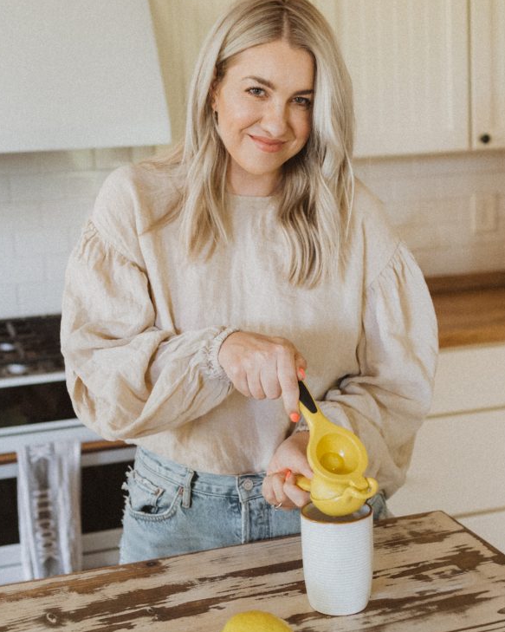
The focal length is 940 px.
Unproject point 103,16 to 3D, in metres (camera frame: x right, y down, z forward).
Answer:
(-0.38, -0.76, 2.38)

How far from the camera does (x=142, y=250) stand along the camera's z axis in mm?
1393

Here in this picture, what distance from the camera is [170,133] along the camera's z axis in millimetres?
2403

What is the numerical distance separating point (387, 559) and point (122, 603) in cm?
34

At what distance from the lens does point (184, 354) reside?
1.26 metres

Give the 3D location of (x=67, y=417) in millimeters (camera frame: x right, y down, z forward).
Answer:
(-446, 244, 2264)

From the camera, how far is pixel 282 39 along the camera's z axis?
4.42 feet

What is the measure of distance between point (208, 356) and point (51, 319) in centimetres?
164

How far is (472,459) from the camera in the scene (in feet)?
8.30

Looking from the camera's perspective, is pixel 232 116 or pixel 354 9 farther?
pixel 354 9

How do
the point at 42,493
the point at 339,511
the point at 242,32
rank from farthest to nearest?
the point at 42,493 > the point at 242,32 > the point at 339,511

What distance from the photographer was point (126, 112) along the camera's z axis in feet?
7.82

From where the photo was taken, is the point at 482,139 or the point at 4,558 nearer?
the point at 4,558

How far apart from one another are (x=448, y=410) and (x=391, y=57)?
1.02 m

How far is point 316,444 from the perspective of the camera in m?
1.12

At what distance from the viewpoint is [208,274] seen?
55.7 inches

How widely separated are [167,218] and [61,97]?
107 centimetres

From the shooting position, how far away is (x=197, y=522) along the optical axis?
140 centimetres

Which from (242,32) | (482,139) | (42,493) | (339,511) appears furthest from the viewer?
(482,139)

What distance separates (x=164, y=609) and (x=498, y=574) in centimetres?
41

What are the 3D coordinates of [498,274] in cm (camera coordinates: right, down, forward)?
(84, -14, 317)

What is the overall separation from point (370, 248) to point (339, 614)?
60 centimetres

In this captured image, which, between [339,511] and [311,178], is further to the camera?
[311,178]
